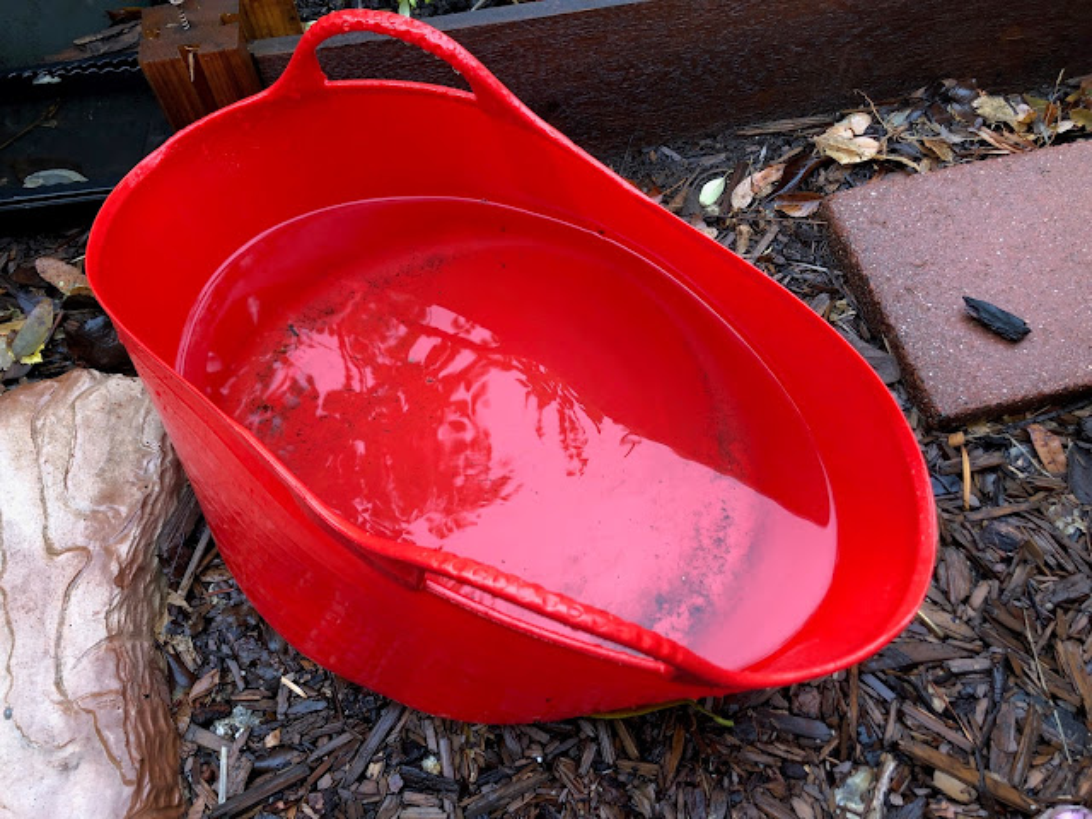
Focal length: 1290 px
> Quick question, how long is the red bucket?
About 44.8 centimetres
> Tell me how far into the scene the small black object on paver sits, measured from the camera.
About 65.7 centimetres
